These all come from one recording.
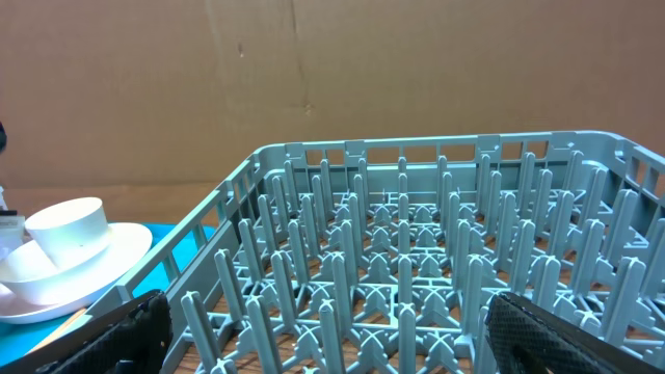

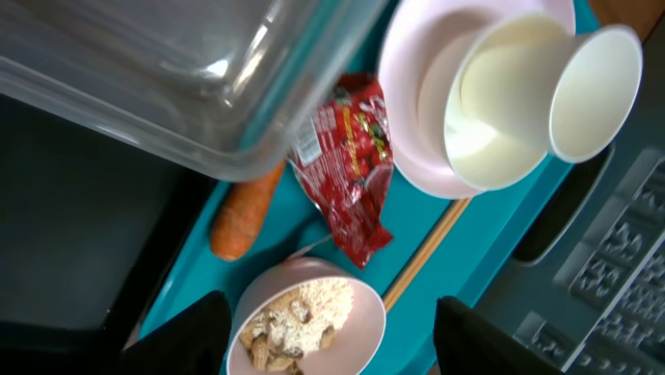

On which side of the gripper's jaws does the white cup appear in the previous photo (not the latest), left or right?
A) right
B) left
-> B
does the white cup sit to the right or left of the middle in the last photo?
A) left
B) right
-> B
